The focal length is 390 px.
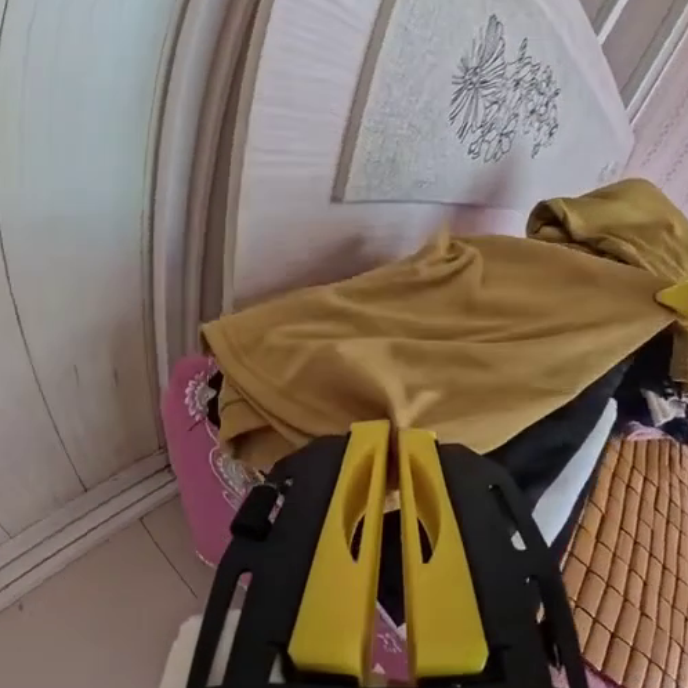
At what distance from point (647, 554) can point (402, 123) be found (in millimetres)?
501

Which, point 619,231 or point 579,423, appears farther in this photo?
point 619,231

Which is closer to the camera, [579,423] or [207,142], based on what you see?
[579,423]

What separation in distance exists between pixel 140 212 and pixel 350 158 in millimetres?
235

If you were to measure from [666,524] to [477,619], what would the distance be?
417 millimetres

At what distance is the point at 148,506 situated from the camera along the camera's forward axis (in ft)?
2.163

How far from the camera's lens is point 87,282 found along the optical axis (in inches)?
15.93

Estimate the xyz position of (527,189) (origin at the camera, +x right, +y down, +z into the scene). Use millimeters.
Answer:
(333, -306, 669)

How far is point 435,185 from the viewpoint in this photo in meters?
0.486

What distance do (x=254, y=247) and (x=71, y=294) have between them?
0.754ft

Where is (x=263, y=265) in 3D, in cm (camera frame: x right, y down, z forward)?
(-8.1, -7.9, 39.0)

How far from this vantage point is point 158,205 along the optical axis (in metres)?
0.403

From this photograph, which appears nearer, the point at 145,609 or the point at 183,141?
the point at 183,141

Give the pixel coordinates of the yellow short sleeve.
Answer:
(455, 339)

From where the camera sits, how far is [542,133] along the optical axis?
594 mm

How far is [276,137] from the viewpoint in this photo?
31.9cm

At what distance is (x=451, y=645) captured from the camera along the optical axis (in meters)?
0.051

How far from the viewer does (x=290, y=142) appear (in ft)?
1.085
